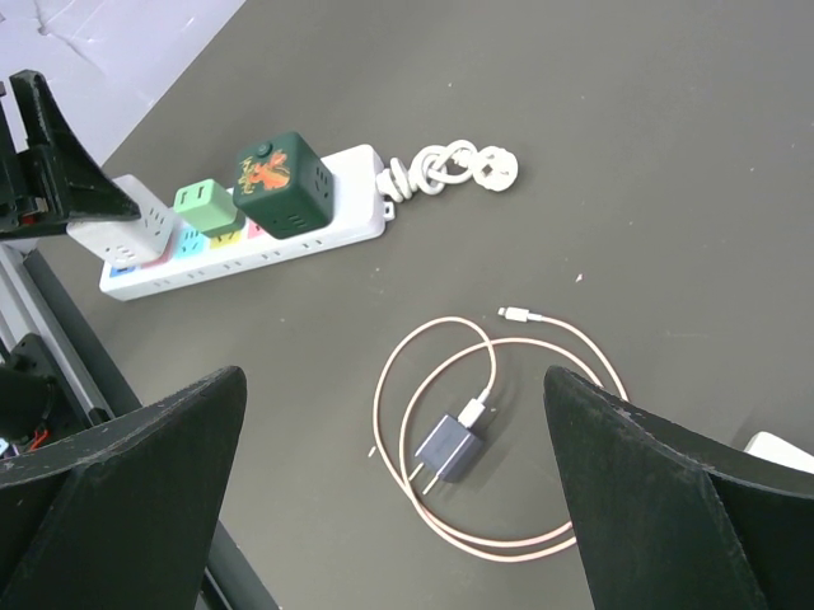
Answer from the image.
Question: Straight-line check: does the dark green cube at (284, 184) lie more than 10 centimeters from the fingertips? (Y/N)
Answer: Y.

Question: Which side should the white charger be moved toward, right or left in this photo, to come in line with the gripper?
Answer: right

